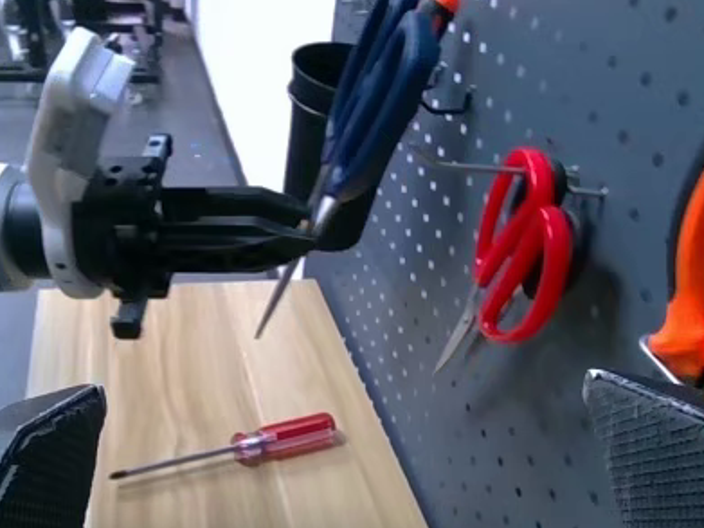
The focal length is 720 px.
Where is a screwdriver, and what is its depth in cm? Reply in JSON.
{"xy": [301, 435], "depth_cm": 56.0}
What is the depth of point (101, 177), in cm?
33.2
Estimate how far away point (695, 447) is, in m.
0.079
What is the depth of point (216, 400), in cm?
59.8
